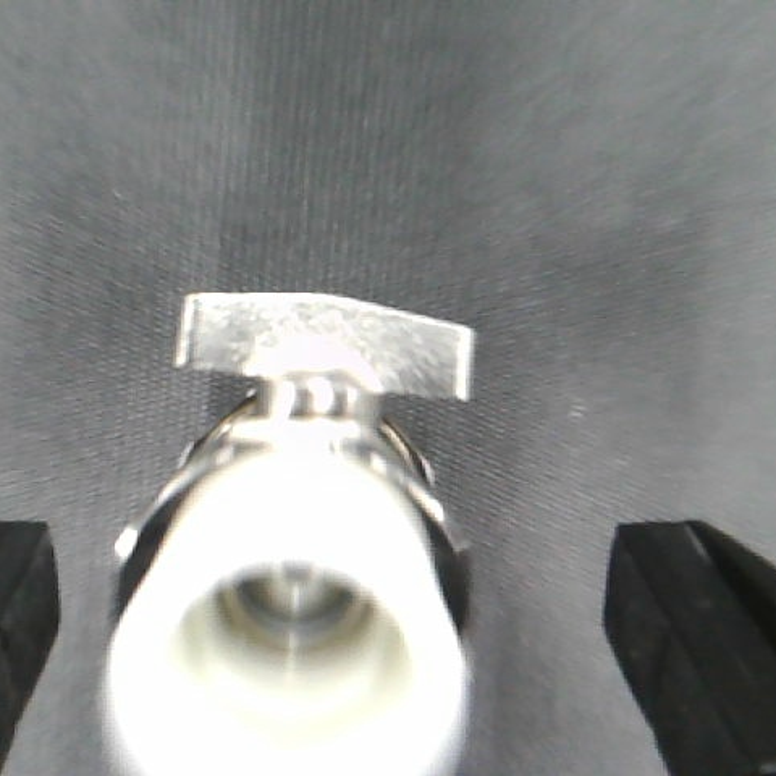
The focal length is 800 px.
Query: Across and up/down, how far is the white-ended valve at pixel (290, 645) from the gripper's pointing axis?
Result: Left 0.007m and down 0.022m.
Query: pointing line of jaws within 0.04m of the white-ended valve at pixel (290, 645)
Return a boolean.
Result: True
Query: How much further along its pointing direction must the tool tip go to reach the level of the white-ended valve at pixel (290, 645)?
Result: Roughly 0.008m.
